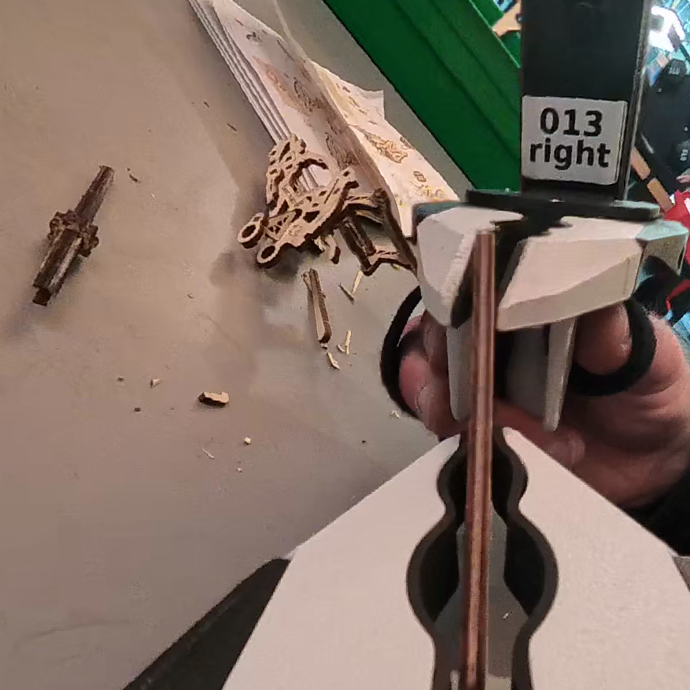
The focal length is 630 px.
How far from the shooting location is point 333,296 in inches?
14.27

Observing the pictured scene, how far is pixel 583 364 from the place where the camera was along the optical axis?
0.195m

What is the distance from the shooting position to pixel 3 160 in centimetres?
27.3

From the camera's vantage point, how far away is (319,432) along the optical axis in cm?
28.0

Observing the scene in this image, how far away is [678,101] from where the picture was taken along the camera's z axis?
73.65 inches

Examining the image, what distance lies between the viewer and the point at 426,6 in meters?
0.660

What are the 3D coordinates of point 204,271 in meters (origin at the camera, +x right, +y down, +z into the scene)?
(-0.054, -0.026, 0.304)

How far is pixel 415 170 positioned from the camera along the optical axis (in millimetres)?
542

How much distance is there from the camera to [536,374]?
0.681 feet

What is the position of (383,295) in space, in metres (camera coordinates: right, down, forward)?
(0.028, -0.026, 0.403)

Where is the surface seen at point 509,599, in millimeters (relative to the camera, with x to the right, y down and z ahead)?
(80, 123, 282)

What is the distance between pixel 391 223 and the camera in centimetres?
32.0
